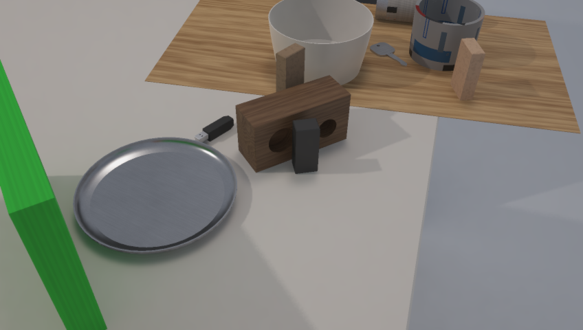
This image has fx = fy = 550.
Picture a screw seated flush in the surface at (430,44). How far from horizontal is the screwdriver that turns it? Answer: 2°
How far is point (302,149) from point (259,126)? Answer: 0.047 m
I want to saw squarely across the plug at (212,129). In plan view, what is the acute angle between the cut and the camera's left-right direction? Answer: 43°
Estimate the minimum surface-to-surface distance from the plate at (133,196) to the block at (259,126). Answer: 0.021 m
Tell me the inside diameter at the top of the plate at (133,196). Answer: 0.146 m
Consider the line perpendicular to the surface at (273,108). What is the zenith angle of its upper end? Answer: 0°
